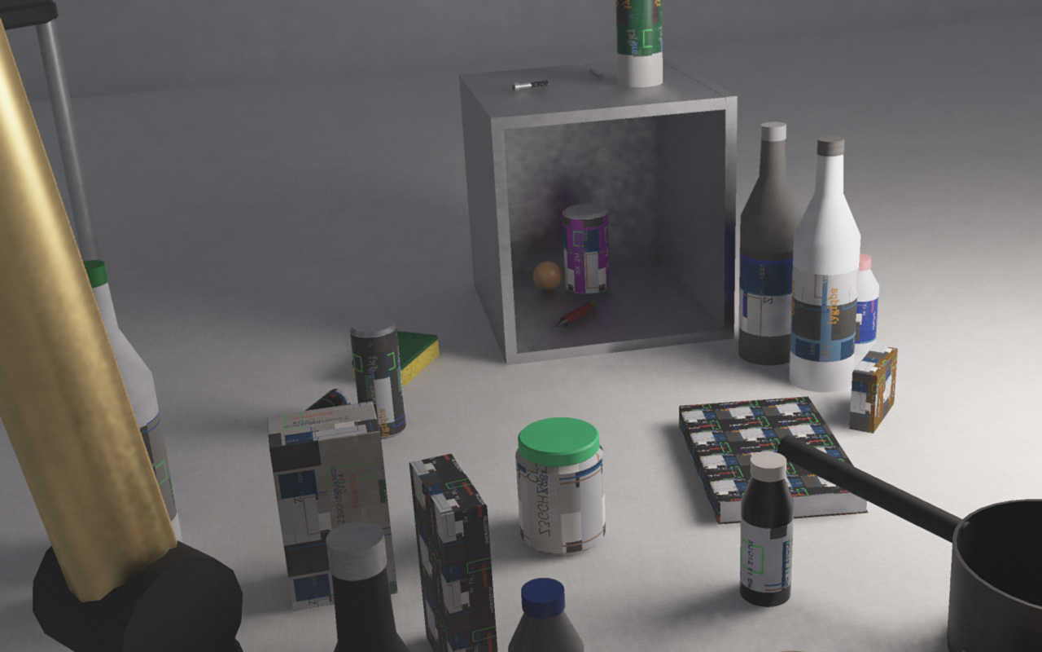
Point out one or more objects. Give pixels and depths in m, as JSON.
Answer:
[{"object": "book", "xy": [751, 432], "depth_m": 1.309}, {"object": "marker", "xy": [577, 314], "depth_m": 1.664}]

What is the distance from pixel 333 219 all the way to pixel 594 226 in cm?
70.5

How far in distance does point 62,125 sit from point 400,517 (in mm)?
928

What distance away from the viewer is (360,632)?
2.072ft

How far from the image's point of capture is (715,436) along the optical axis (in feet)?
4.280

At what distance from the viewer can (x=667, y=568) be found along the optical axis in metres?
1.120

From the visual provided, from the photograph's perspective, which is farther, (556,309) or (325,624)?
(556,309)

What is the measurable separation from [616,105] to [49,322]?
86.4 cm

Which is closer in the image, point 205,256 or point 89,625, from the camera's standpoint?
point 89,625

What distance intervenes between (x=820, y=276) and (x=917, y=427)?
203 millimetres

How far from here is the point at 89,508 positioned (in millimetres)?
847

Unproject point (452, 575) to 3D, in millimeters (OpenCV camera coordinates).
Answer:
(-52, 190, 919)

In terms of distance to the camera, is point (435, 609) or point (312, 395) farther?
point (312, 395)

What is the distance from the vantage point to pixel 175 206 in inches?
94.56

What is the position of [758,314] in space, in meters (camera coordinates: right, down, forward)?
(0.298, -0.015, 1.512)

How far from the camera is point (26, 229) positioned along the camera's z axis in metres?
0.760

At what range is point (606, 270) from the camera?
1.758 metres

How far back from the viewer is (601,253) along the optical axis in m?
1.742
